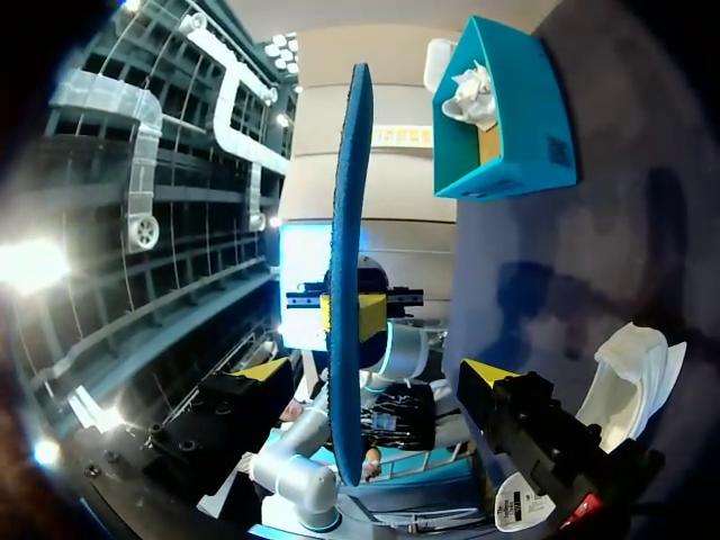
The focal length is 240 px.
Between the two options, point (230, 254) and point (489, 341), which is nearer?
point (489, 341)

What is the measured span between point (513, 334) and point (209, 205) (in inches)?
211.56

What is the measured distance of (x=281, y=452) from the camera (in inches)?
14.99

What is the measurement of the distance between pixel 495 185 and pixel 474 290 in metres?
0.372

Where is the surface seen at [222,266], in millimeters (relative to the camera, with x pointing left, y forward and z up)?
(3495, 4573, 242)

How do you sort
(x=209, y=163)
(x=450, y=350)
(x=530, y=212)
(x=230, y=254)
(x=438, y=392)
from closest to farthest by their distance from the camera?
(x=530, y=212), (x=450, y=350), (x=438, y=392), (x=209, y=163), (x=230, y=254)

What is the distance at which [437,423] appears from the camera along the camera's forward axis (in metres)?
1.017

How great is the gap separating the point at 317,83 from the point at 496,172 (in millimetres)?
2427

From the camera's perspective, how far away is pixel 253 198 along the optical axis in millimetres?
4696

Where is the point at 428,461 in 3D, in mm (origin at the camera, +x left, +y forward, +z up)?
(-459, 1587, -1635)

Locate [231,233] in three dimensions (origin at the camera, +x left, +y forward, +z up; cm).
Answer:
(337.5, 472.6, 100.9)

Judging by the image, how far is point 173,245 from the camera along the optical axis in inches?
123.01

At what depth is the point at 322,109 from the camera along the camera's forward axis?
1.837 meters

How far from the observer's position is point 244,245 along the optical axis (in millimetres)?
5268

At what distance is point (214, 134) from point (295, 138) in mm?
2620

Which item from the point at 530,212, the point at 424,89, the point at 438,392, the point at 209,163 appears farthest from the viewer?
the point at 209,163

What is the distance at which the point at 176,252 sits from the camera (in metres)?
3.205

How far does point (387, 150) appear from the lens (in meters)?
1.941

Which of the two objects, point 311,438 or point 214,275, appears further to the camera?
point 214,275

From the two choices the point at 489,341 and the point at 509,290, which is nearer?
the point at 509,290

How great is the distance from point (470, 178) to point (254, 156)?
5270 millimetres

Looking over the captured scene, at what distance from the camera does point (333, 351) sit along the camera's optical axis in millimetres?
92

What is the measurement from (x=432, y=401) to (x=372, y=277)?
3.551 ft
